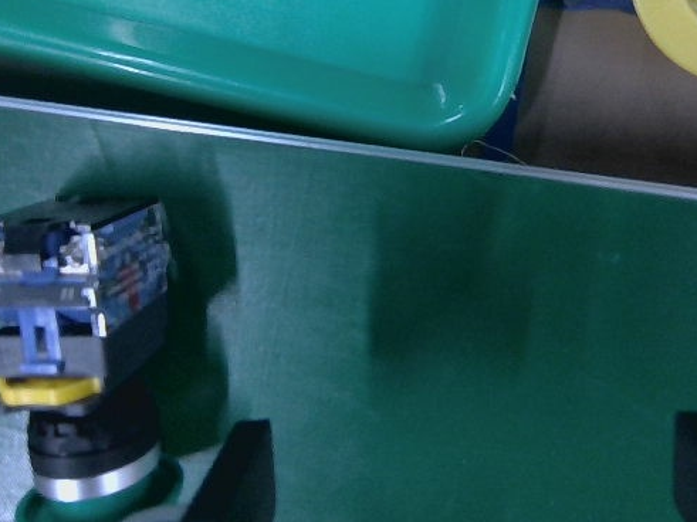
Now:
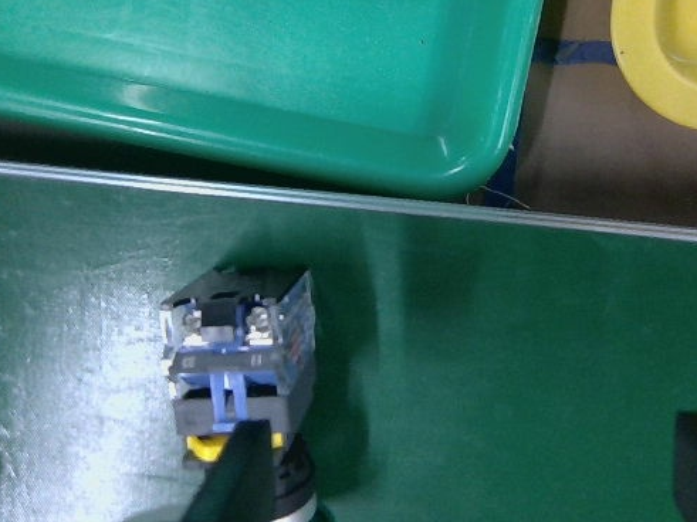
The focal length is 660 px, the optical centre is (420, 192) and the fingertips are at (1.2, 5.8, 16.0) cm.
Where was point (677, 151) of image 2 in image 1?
[694, 107]
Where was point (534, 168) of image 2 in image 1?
[536, 122]
